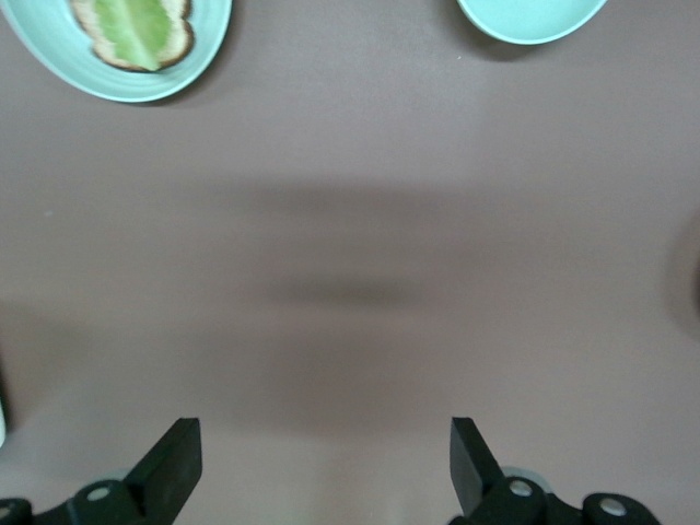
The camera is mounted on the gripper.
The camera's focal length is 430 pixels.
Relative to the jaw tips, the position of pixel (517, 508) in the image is lower.
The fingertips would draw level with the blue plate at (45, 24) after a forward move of 23.4cm.
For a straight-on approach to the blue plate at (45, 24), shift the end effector 26.4cm to the left and 25.9cm up.
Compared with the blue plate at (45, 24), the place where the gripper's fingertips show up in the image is lower.
